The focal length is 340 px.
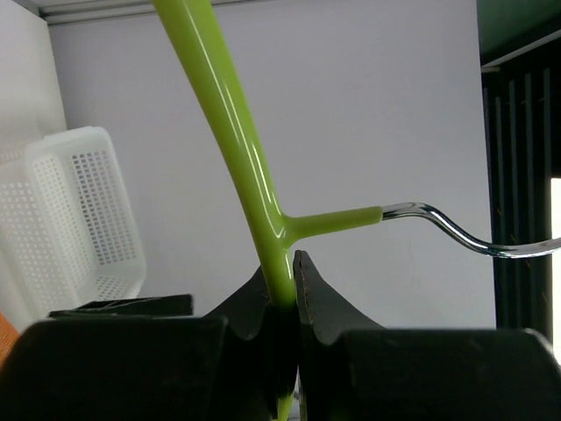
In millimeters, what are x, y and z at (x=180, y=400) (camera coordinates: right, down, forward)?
(-9, 16, 29)

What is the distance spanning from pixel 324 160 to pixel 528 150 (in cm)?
197.8

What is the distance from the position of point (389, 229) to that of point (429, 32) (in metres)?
0.45

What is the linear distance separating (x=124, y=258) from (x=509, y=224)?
251.1 centimetres

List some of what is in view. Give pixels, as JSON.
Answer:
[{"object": "green hanger", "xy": [234, 148]}]

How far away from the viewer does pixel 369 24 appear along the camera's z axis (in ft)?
2.47

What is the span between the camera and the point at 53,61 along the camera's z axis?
706 millimetres

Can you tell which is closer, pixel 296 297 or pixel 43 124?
pixel 296 297

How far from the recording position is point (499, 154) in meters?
2.40

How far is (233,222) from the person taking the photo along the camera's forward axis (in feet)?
2.64

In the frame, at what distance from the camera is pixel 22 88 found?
23.96 inches

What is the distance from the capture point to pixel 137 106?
0.77 metres

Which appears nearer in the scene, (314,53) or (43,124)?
(43,124)

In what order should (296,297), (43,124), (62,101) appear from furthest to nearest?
1. (62,101)
2. (43,124)
3. (296,297)

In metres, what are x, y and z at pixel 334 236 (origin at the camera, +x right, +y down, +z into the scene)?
(0.117, 0.060, 0.811)

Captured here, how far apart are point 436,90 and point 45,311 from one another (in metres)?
0.90

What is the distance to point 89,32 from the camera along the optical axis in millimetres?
748

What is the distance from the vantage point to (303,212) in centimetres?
80.4
